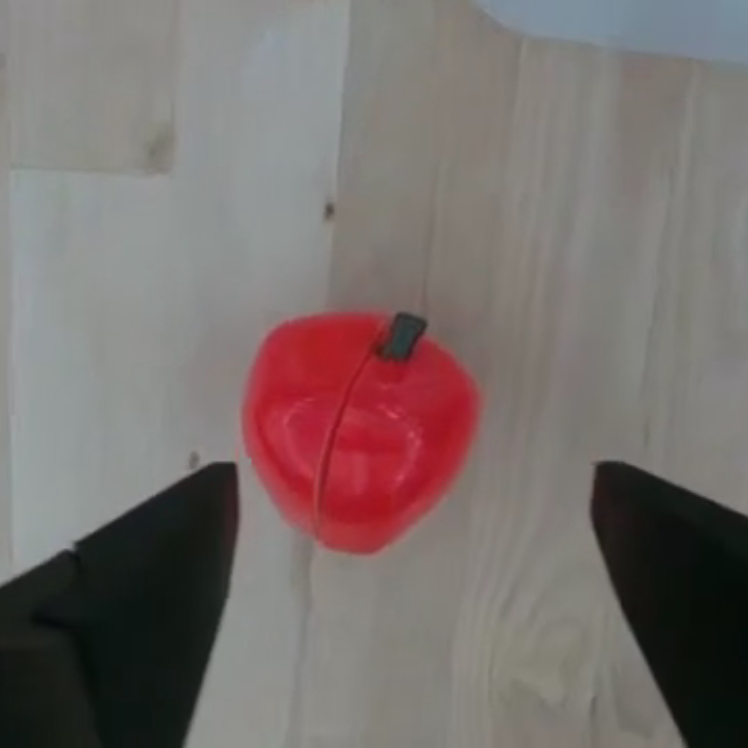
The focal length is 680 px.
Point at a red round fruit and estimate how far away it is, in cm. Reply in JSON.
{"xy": [360, 429], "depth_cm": 15.3}
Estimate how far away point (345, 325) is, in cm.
16.2
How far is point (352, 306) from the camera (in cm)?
19.0
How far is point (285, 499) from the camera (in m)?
0.160
